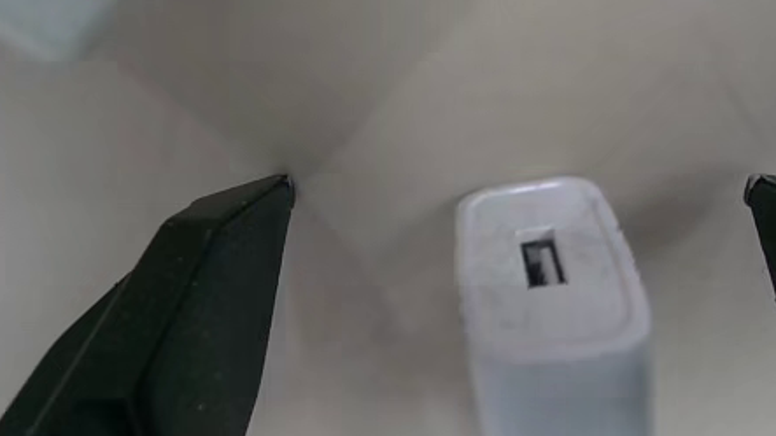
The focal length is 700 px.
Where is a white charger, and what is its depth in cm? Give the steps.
Location: (552, 321)
Edges: (474, 387), (651, 362)
Size in pixels = √((651 - 474)² + (387 - 362)²) = 179 px
Actual size ≈ 2.1 cm
Distance from the camera = focal length · actual size / size in pixels = 700 · 2.1 / 179 = 8.2 cm
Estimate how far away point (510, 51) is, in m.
0.094
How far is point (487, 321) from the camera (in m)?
0.083
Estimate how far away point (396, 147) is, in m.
0.100
